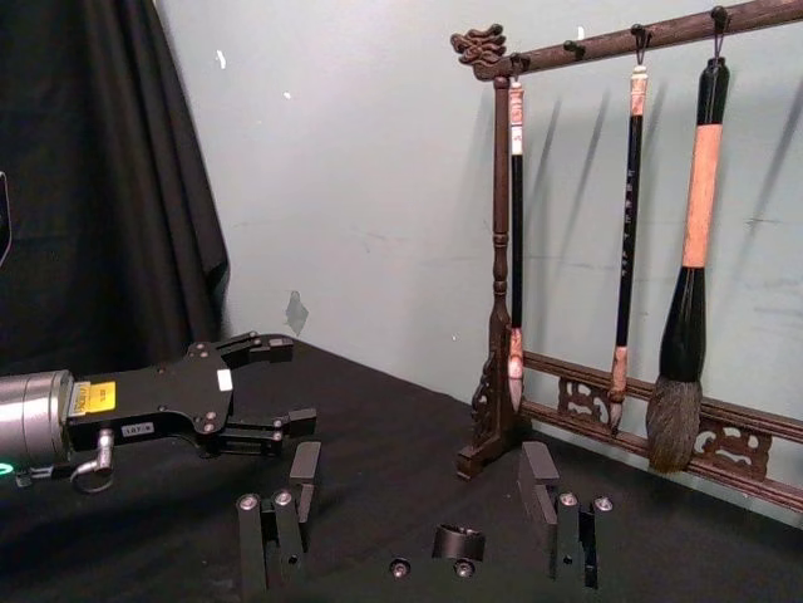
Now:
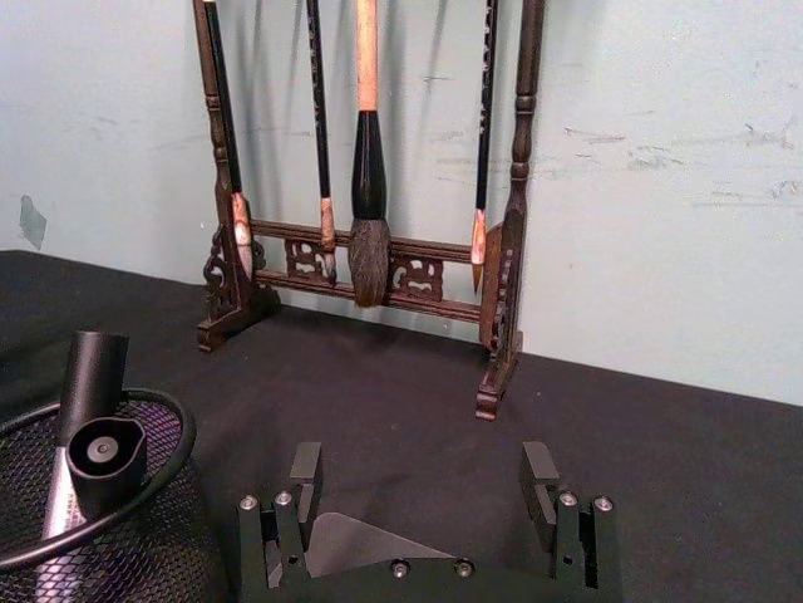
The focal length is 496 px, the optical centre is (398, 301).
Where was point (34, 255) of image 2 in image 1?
[294, 341]
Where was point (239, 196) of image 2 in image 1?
[518, 331]
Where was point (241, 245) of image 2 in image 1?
[513, 378]
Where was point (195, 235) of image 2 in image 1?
[443, 345]
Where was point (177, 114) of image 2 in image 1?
[445, 236]
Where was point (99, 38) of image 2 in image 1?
[383, 169]
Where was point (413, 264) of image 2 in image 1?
[726, 431]
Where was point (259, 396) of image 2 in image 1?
[532, 553]
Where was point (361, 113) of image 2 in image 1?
[685, 269]
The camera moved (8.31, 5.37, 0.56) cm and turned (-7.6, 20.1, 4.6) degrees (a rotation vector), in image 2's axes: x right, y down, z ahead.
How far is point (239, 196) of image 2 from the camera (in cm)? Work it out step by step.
Same point in image 1: (518, 331)
Lens distortion: small
With the camera's turn undone = (518, 331) rotated by (7.6, -20.1, -4.6) degrees = (341, 262)
Parallax in x = 341 - 239 = 102 px
Pixels from centre = 341 - 398 = -57 px
Depth = (focal length · move right - pixels from centre · move ahead) / parallax = (496 · 8.31 - (-57) · 0.56) / 102 = (4121.76 - (-31.92)) / 102 = 4153.68 / 102 = 40.7 cm
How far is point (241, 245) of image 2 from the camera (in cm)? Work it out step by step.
Same point in image 1: (513, 378)
Lens distortion: small
With the camera's turn undone = (513, 378) rotated by (7.6, -20.1, -4.6) degrees = (339, 308)
Parallax in x = 339 - 241 = 98 px
Pixels from centre = 339 - 398 = -59 px
Depth = (focal length · move right - pixels from centre · move ahead) / parallax = (496 · 8.31 - (-59) · 0.56) / 98 = (4121.76 - (-33.04)) / 98 = 4154.8 / 98 = 42.4 cm
